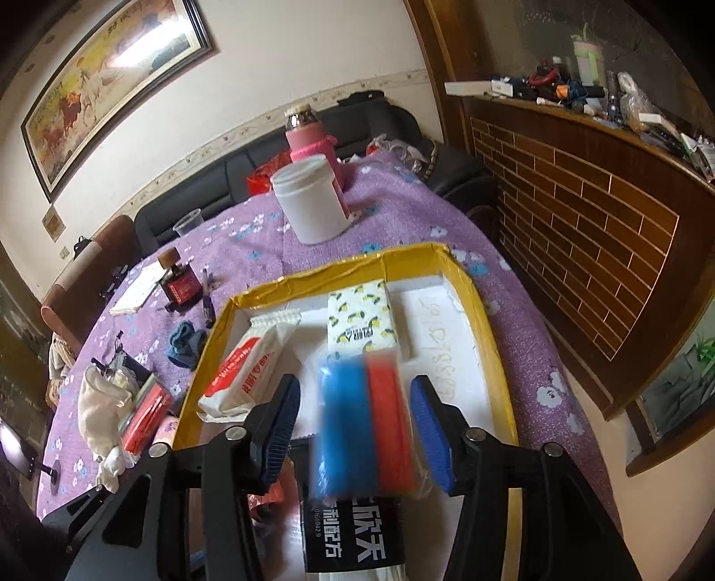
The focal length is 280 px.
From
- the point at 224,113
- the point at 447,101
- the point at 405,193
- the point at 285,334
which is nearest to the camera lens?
the point at 285,334

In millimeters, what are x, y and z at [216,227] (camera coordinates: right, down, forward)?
(-333, -200, 592)

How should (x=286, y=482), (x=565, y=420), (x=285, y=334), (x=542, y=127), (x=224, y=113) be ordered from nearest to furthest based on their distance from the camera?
(x=565, y=420) → (x=286, y=482) → (x=285, y=334) → (x=542, y=127) → (x=224, y=113)

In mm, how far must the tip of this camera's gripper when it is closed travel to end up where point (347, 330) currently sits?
81

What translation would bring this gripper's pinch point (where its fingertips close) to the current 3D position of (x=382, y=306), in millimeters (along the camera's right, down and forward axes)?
(22, -38, 82)

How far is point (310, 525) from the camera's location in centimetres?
10.1

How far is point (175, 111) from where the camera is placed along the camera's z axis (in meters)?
1.100

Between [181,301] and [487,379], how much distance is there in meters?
0.397

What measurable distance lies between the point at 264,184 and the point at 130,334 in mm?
931

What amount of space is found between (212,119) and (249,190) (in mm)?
679

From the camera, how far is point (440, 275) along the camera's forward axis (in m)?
0.230

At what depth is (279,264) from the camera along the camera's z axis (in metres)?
0.357

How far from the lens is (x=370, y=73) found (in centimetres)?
117.4

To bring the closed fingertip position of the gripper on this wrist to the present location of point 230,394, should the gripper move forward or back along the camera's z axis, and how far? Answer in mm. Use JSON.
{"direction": "forward", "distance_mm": 46}

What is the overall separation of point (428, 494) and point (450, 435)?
0.087 meters

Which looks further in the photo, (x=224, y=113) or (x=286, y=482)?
(x=224, y=113)

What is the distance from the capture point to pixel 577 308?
666 millimetres

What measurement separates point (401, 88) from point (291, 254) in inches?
61.65

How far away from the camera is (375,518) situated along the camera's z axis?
4.01 inches

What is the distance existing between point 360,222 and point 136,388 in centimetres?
35.4

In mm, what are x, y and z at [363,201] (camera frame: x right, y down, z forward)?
(17, -165, 401)

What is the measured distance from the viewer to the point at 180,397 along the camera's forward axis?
0.827 feet

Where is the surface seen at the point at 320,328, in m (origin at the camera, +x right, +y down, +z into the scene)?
(-0.030, 0.018, 0.252)

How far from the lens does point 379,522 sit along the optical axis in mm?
101

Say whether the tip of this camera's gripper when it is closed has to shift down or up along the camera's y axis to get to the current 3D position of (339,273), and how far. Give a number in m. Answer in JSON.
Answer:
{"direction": "up", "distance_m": 0.069}

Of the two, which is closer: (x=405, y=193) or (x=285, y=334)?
(x=285, y=334)

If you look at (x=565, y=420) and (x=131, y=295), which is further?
(x=131, y=295)
